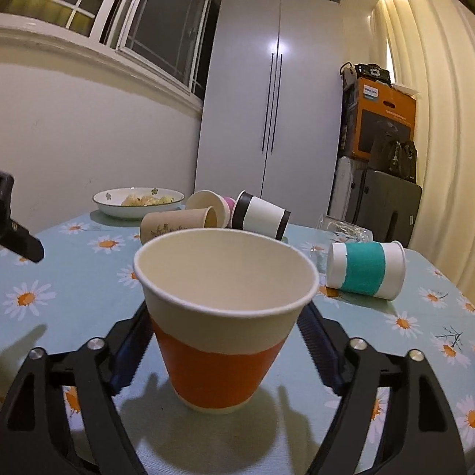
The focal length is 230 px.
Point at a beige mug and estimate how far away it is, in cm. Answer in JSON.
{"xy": [156, 225], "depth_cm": 26.4}
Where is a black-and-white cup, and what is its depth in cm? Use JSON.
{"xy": [255, 215], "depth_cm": 36.8}
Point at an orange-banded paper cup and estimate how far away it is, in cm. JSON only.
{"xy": [227, 296], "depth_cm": 12.3}
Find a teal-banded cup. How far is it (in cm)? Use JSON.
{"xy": [371, 269], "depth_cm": 21.1}
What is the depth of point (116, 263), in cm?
25.1
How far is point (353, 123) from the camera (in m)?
1.092
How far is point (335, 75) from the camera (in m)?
1.147
